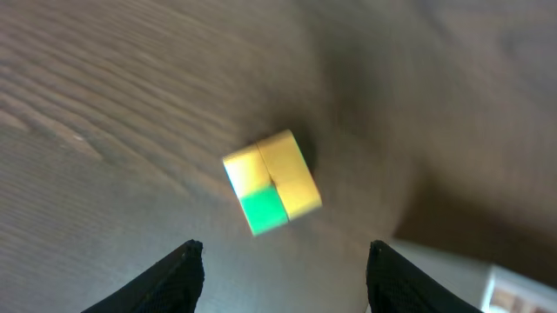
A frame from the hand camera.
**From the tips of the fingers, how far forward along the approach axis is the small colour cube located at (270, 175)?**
~8.7 centimeters.

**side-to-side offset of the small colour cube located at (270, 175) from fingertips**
0.6 centimeters left.

